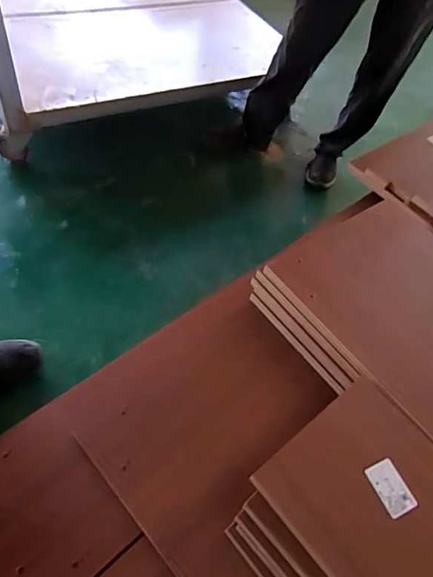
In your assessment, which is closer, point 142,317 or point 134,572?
point 134,572

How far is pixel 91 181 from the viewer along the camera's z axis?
1421 mm

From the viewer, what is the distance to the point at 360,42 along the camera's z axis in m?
2.000

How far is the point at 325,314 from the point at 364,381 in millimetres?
113

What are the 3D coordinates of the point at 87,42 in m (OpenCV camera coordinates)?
(-0.459, -0.867, 1.565)

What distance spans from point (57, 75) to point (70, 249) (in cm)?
58.3

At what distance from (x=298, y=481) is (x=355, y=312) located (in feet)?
0.870

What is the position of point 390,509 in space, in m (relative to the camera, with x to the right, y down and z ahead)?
(0.205, 0.263, 0.513)

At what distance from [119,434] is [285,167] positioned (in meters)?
1.209

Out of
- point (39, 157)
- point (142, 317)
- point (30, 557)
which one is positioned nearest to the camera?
point (30, 557)

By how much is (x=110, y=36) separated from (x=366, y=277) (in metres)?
1.406

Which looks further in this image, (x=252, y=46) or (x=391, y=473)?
(x=252, y=46)

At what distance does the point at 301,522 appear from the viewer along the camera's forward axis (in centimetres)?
49.5

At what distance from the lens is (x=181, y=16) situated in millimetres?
1713

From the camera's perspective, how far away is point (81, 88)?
4.351 ft

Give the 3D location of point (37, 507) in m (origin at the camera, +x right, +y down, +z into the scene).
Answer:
(-0.223, 0.274, 0.534)

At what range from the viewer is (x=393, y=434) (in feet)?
1.853

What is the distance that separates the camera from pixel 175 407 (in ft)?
2.072

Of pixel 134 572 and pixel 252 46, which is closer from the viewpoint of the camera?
pixel 134 572

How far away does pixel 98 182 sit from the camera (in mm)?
1432

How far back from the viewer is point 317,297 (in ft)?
2.230

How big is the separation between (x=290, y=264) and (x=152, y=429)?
333 millimetres

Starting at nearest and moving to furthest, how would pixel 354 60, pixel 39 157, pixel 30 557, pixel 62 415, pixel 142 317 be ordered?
pixel 30 557
pixel 62 415
pixel 142 317
pixel 39 157
pixel 354 60
